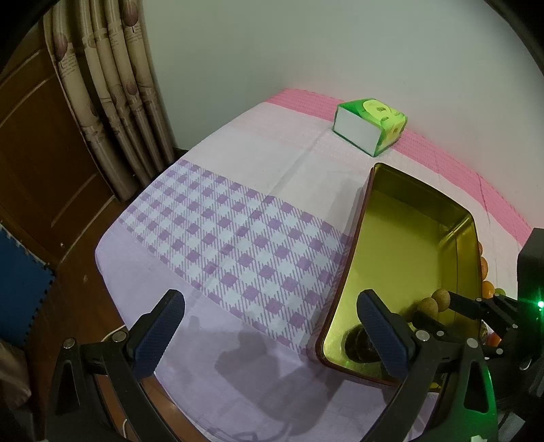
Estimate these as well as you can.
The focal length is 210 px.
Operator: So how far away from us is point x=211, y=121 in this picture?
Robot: ~73.7 centimetres.
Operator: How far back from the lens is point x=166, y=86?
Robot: ~67.6 centimetres.
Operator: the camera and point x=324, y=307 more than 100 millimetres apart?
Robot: Yes.
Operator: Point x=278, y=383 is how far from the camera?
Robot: ~14.7 centimetres.
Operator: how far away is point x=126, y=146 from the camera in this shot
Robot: ~71.3 centimetres.
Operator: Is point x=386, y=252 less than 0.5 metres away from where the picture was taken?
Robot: Yes.
